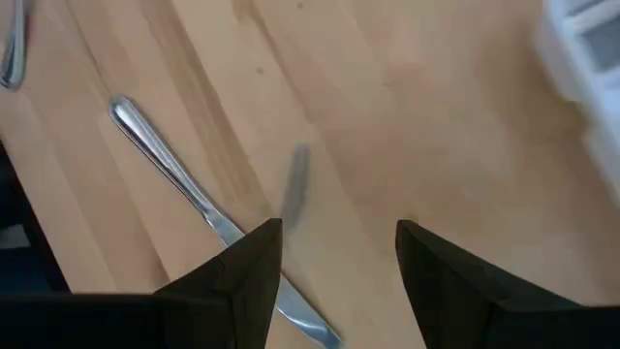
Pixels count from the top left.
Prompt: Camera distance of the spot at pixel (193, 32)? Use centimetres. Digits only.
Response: 19.9

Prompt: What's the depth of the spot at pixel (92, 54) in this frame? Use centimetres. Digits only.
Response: 22.0

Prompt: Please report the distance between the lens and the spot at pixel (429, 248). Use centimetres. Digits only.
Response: 8.3

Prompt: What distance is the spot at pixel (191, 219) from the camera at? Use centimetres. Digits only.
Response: 21.1

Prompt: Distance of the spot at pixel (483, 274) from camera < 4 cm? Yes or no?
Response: no

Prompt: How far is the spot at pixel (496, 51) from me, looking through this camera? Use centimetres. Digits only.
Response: 15.7

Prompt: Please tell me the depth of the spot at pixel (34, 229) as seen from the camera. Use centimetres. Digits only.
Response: 25.0

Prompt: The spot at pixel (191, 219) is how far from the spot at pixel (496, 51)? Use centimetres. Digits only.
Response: 20.4

